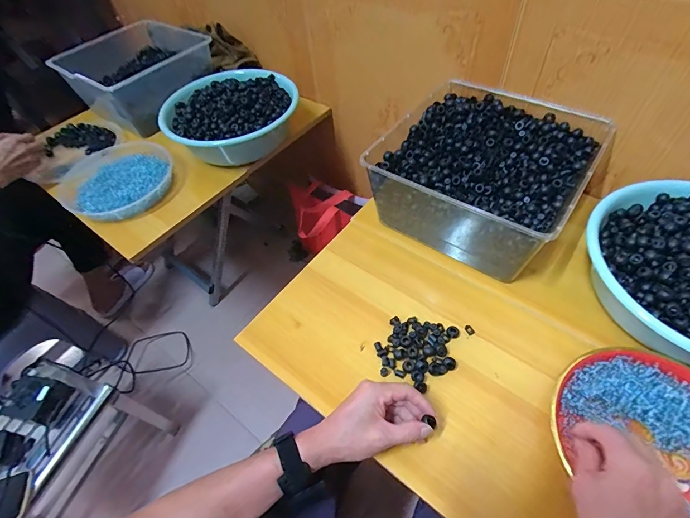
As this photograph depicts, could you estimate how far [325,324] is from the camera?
556 millimetres

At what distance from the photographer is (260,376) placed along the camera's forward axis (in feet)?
3.259

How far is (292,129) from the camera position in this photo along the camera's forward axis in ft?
2.695

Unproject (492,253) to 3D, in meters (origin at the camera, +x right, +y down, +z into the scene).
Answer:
(0.221, -0.009, 0.542)

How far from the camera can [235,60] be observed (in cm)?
90.7

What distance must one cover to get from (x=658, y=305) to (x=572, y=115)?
324 mm

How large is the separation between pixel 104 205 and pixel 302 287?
449 mm

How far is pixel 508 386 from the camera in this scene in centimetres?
48.0

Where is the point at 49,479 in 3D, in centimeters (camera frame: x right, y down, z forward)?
(-52.4, 39.0, 63.9)

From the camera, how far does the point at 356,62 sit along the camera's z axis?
2.829ft

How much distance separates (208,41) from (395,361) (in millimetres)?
872

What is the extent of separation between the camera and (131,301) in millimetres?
1206

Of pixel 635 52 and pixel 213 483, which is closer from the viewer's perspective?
pixel 213 483

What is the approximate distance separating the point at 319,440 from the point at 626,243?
480 millimetres

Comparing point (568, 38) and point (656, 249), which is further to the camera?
point (568, 38)

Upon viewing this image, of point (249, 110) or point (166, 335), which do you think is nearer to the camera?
point (249, 110)

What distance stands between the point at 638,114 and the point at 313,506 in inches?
28.48

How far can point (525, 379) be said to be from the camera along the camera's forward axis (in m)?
0.480

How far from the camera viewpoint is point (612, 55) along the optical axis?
19.93 inches

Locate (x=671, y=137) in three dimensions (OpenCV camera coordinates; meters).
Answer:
(0.480, -0.179, 0.530)

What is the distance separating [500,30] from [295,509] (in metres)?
0.758

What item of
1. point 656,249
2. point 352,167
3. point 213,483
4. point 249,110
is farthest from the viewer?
point 352,167

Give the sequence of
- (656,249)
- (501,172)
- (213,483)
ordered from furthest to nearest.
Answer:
1. (501,172)
2. (656,249)
3. (213,483)
